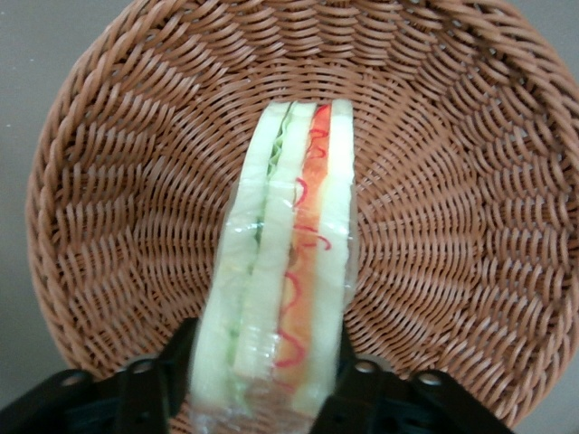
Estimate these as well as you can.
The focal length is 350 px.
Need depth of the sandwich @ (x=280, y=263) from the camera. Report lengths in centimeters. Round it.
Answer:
Roughly 13 centimeters from the viewpoint.
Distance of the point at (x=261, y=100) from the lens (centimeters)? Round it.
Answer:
20 centimeters, roughly.
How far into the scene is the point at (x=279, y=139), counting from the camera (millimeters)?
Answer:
About 169 millimeters.
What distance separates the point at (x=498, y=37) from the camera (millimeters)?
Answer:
Estimated at 151 millimeters.
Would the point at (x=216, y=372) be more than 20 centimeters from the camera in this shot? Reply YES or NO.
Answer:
NO
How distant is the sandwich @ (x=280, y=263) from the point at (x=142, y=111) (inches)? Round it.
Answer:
They're about 5 inches apart.
